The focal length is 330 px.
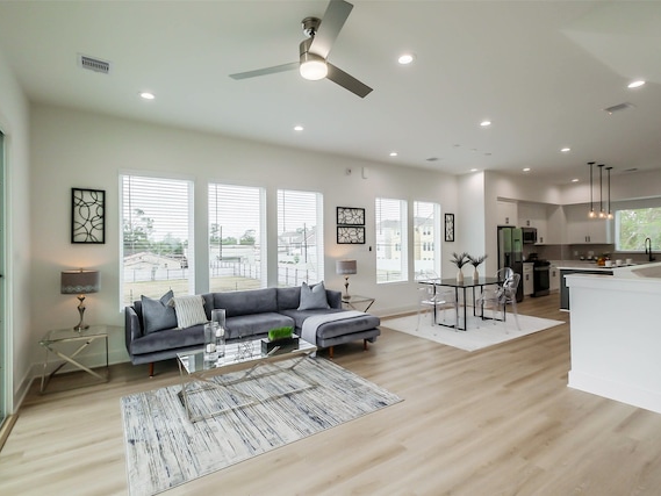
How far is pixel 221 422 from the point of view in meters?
2.75

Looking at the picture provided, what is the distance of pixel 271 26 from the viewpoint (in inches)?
96.2

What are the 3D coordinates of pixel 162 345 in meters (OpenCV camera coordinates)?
(-1.83, 1.06, 3.64)

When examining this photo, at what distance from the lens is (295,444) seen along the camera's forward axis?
7.95 feet

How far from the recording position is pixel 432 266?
745cm

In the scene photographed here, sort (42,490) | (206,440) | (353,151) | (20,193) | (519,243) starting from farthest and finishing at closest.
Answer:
(519,243), (353,151), (20,193), (206,440), (42,490)

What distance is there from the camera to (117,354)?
4.18m

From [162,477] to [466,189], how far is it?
7484mm

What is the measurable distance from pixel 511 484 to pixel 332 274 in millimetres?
4214

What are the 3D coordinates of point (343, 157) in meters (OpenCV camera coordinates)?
(0.23, -1.65, 6.11)

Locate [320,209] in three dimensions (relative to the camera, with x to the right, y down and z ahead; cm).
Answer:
(-18, -67, 585)

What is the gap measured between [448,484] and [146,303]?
11.4 feet

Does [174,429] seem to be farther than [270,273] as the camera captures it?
No

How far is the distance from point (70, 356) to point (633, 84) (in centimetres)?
664

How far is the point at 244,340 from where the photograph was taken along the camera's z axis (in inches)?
155

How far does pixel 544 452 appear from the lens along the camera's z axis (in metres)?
2.26

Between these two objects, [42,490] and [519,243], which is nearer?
[42,490]

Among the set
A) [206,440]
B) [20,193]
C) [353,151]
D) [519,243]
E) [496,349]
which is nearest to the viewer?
[206,440]

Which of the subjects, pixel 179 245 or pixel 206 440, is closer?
pixel 206 440

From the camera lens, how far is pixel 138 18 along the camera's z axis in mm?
2353

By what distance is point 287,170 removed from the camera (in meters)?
5.49

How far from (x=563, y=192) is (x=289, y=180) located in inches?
311

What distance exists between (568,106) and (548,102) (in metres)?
0.30
